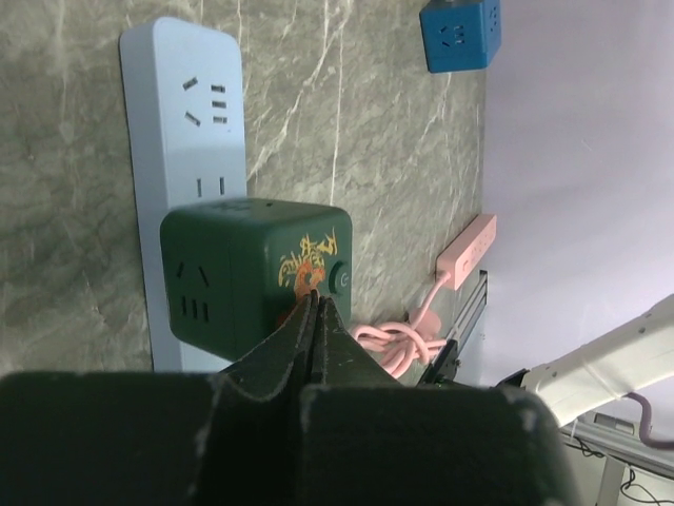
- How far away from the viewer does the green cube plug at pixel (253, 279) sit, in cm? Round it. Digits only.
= 14
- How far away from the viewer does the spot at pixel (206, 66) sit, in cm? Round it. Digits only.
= 17
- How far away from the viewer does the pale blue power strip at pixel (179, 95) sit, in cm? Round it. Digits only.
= 16
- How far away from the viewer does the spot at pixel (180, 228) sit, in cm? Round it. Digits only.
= 15
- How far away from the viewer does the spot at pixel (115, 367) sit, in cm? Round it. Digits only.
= 18
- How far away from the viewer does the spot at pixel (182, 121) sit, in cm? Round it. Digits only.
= 16
